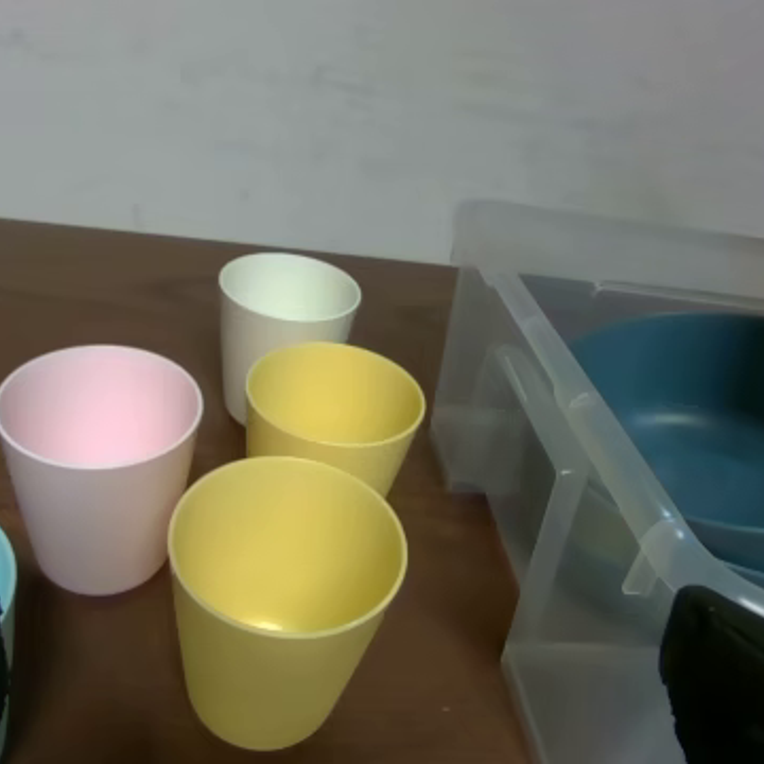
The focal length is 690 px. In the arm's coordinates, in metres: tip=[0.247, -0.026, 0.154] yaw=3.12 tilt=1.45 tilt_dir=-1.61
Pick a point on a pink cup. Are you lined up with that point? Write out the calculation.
Pink cup: pixel (96, 410)
Where the gripper would land, going straight down: below the image
Gap right in the image ≈ -0.079 m
Gap up in the image ≈ 0.179 m
Image right, in the arm's axes = (cos(yaw), sin(yaw)) = (cos(3.12), sin(3.12)) = (-1.000, 0.022)
Image up, in the arm's axes = (-sin(yaw), cos(yaw)) = (-0.022, -1.000)
Move = gap right × image right + gap up × image up = -0.079 × (-1.000, 0.022) + 0.179 × (-0.022, -1.000) = (0.075, -0.181) m
Target = tip + move = (0.247, -0.026) + (0.075, -0.181) = (0.322, -0.207) m
Distance to move = √(0.075² + (-0.181)²) = 0.196 m
Lined up (within 0.02 m)? 0.196 ≥ 0.02, so no
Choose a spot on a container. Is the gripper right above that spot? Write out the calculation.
Container: pixel (563, 274)
Where the gripper would land, going straight down: below the image
Gap right in the image ≈ 0.147 m
Gap up in the image ≈ 0.297 m
Image right, in the arm's axes = (cos(yaw), sin(yaw)) = (cos(3.12), sin(3.12)) = (-1.000, 0.022)
Image up, in the arm's axes = (-sin(yaw), cos(yaw)) = (-0.022, -1.000)
Move = gap right × image right + gap up × image up = 0.147 × (-1.000, 0.022) + 0.297 × (-0.022, -1.000) = (-0.154, -0.294) m
Target = tip + move = (0.247, -0.026) + (-0.154, -0.294) = (0.093, -0.320) m
Distance to move = √((-0.154)² + (-0.294)²) = 0.332 m
Lined up (within 0.02 m)? 0.332 ≥ 0.02, so no
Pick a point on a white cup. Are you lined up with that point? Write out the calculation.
White cup: pixel (289, 296)
Where the gripper would land, going straight down: below the image
Gap right in the image ≈ -0.002 m
Gap up in the image ≈ 0.293 m
Image right, in the arm's axes = (cos(yaw), sin(yaw)) = (cos(3.12), sin(3.12)) = (-1.000, 0.022)
Image up, in the arm's axes = (-sin(yaw), cos(yaw)) = (-0.022, -1.000)
Move = gap right × image right + gap up × image up = -0.002 × (-1.000, 0.022) + 0.293 × (-0.022, -1.000) = (-0.004, -0.293) m
Target = tip + move = (0.247, -0.026) + (-0.004, -0.293) = (0.243, -0.319) m
Distance to move = √((-0.004)² + (-0.293)²) = 0.293 m
Lined up (within 0.02 m)? 0.293 ≥ 0.02, so no
